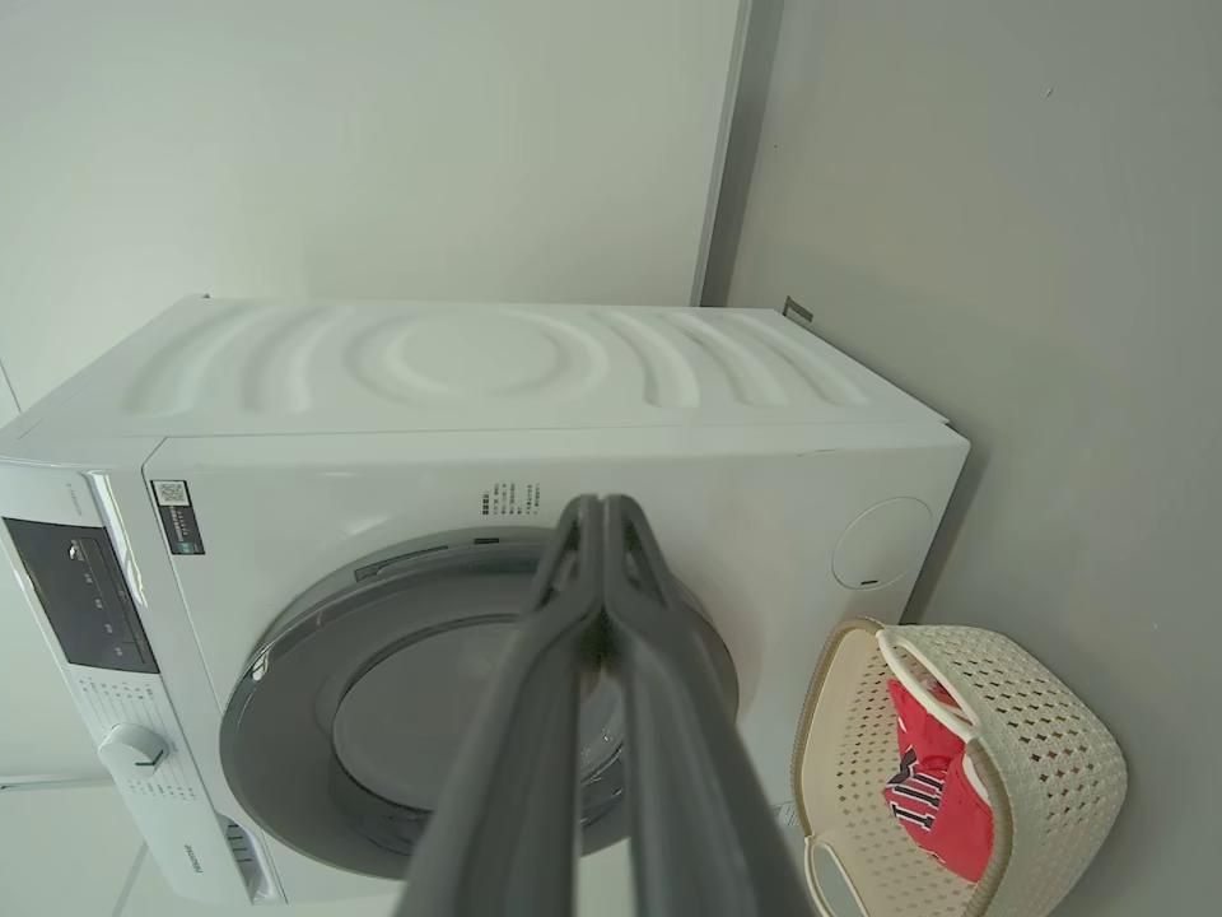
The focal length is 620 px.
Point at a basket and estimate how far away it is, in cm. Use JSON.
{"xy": [1046, 759], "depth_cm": 41.3}
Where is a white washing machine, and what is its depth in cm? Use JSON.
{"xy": [278, 494], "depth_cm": 47.1}
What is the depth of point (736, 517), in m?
0.547
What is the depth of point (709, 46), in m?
0.897
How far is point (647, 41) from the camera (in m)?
0.884
